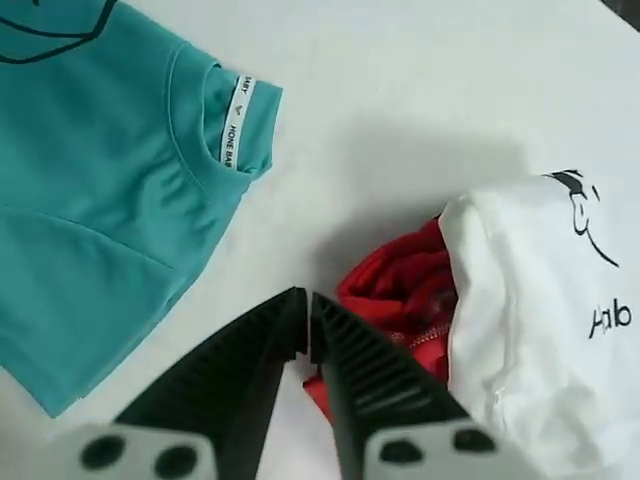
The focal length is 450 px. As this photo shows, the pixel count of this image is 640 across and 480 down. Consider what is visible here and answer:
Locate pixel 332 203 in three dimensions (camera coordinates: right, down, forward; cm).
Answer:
(0.2, -2.5, 30.5)

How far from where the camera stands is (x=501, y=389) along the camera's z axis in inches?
9.32

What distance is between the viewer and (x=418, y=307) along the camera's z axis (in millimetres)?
260

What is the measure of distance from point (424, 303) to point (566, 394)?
9.4cm

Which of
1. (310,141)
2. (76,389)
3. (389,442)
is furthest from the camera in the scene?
(310,141)

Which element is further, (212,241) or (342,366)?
(212,241)

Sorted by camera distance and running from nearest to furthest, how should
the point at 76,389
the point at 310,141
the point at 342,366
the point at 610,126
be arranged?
the point at 342,366, the point at 76,389, the point at 310,141, the point at 610,126

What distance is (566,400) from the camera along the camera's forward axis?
0.26 m

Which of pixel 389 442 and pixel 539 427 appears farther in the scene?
pixel 539 427

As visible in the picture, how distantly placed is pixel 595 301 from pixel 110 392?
28.5 centimetres

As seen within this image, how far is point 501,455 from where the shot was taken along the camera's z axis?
0.07 metres

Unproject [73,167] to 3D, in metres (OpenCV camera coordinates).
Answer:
(-0.143, -0.041, 0.253)

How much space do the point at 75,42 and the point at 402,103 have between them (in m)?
0.21

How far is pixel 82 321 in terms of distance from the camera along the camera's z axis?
0.843 ft

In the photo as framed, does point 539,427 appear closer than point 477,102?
Yes

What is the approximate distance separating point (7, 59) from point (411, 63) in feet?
0.83

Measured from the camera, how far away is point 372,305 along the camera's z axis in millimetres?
263

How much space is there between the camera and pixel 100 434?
0.246 feet

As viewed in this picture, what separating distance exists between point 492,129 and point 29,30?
309mm

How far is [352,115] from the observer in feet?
1.02

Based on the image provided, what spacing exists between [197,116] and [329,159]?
90 mm

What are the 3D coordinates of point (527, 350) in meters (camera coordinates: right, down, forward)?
(0.102, 0.057, 0.233)

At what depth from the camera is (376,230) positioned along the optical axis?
0.31 m
